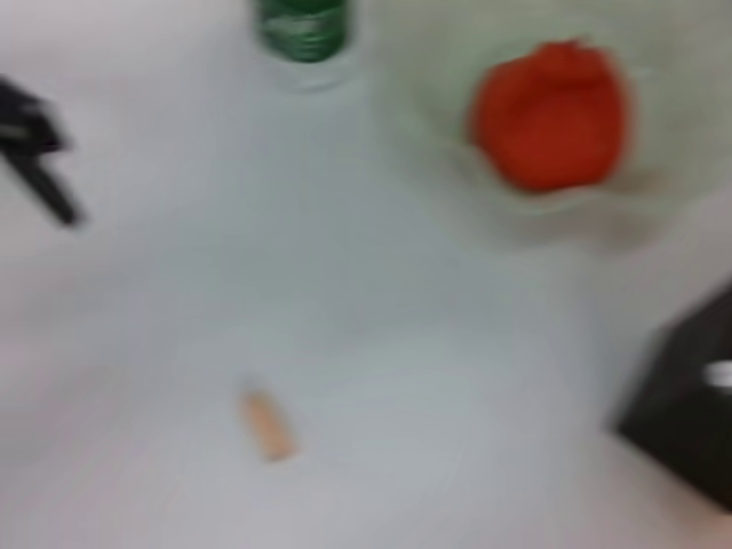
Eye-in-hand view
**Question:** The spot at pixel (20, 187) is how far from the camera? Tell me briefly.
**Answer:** Approximately 39.0 centimetres.

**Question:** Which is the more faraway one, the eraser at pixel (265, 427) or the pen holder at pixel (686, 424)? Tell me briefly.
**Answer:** The eraser lies farther out.

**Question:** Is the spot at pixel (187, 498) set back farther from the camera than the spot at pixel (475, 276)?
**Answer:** no

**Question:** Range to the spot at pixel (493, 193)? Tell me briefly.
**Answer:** 41.2 centimetres, roughly.

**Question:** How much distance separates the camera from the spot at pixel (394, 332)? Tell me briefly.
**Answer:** Looks like 37.9 centimetres.

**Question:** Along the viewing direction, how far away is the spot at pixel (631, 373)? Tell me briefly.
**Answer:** Its depth is about 38.2 centimetres.

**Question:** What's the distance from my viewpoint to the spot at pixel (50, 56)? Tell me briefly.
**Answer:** Depth: 42.3 centimetres.

